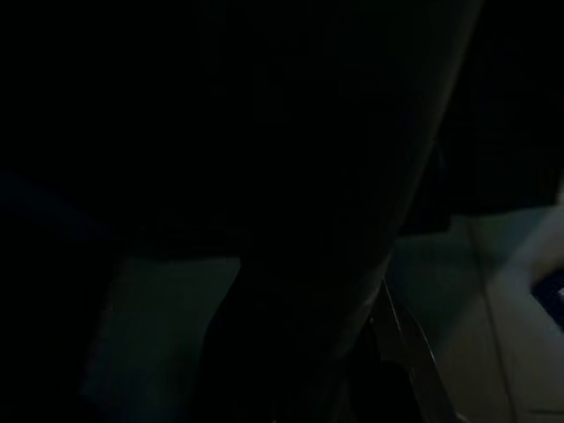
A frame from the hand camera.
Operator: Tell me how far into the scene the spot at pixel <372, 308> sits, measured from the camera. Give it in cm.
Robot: The spot at pixel <372, 308> sits about 6.9 cm away.
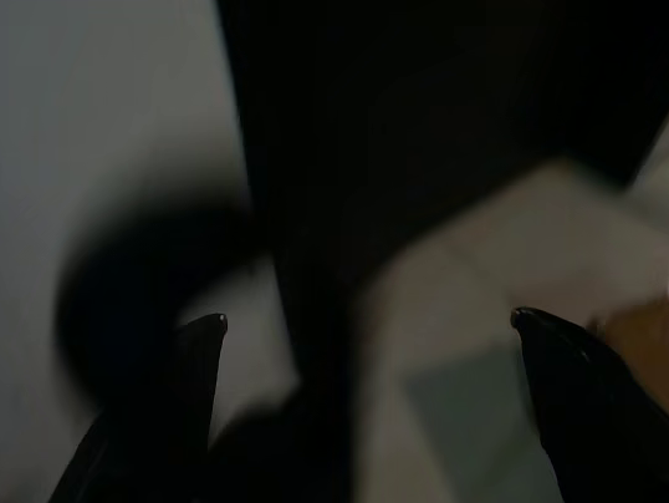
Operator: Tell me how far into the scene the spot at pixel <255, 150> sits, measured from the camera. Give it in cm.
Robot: The spot at pixel <255, 150> sits about 38.7 cm away.
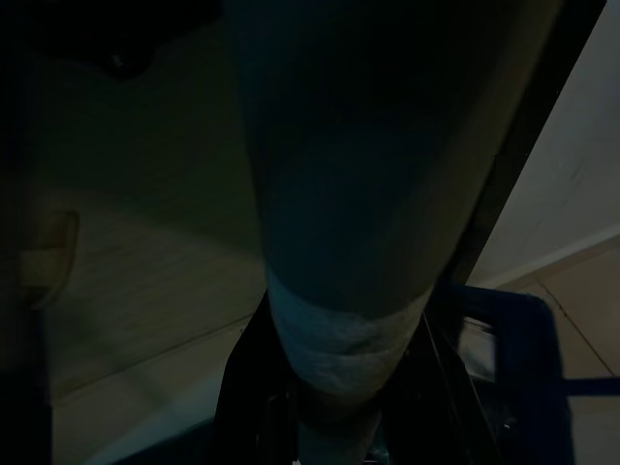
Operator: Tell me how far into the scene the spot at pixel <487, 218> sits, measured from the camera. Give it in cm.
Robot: The spot at pixel <487, 218> sits about 44.7 cm away.
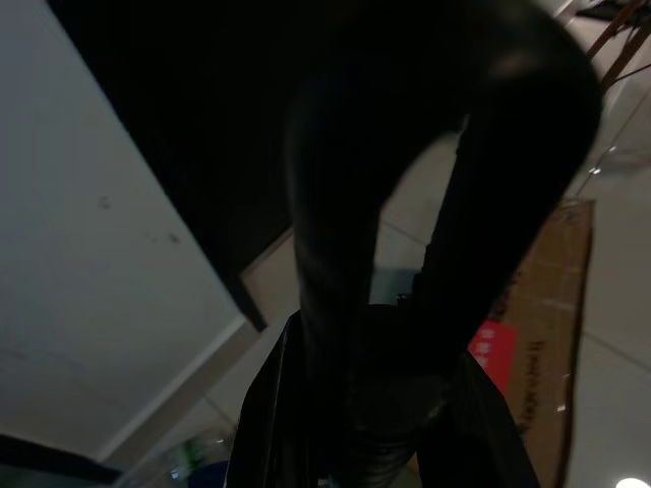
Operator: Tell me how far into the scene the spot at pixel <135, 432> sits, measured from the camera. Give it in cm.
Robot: The spot at pixel <135, 432> sits about 71.3 cm away.
